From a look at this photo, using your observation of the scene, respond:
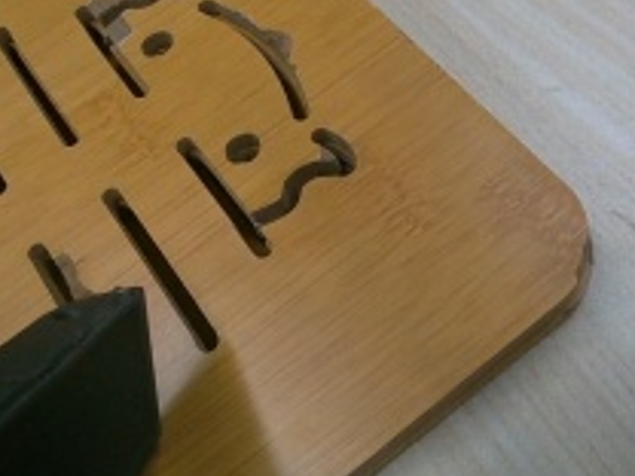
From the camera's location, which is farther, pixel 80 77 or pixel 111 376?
pixel 80 77

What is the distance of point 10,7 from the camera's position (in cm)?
14.3

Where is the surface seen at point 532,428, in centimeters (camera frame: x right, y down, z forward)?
(3.3, 2.9, 9.7)

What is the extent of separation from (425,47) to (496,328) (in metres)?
0.064

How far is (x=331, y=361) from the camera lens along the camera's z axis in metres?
0.098

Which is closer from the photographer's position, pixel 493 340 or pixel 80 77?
pixel 493 340

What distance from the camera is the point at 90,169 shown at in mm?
122

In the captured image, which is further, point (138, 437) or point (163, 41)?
point (163, 41)

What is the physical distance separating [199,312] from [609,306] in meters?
0.064

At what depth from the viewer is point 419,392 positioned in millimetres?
94

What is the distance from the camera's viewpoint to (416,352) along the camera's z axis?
0.315 feet

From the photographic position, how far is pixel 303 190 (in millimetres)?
111

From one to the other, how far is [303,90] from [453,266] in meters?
0.043

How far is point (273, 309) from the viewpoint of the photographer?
0.340 feet

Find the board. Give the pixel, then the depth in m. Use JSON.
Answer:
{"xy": [227, 205], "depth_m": 0.116}

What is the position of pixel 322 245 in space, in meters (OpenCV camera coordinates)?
(0.001, 0.001, 0.106)

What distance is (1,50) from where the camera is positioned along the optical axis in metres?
0.139

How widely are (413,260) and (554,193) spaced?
0.97 inches
